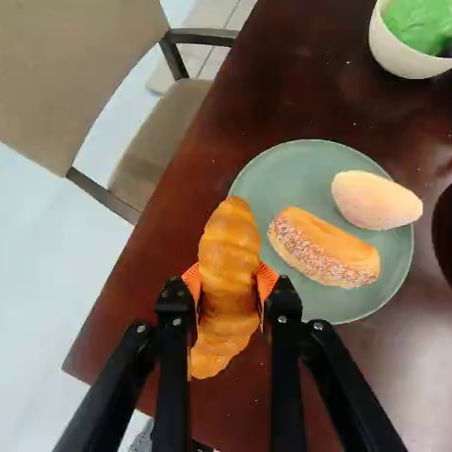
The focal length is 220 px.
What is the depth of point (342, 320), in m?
0.280
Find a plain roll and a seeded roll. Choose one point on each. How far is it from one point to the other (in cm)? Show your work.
Plain roll: at (376, 199), depth ≈ 27.5 cm
Seeded roll: at (324, 250), depth ≈ 25.3 cm
Gap across the image ≈ 9.6 cm
Depth gap = 27.5 − 25.3 = 2.2 cm
Straight-line distance = √(gap across the image² + depth gap²) = √(9.6² + 2.2²) = 9.8 cm
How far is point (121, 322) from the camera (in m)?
0.297
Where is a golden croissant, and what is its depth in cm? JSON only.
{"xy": [231, 247], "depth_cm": 15.9}
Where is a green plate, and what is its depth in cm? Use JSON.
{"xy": [296, 165], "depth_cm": 33.4}
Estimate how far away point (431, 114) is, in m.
0.361
